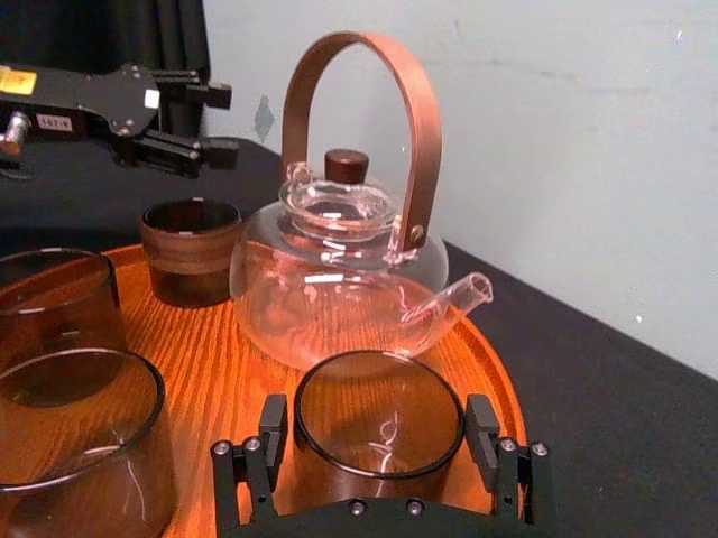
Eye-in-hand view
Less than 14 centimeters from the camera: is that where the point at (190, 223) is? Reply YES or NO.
NO
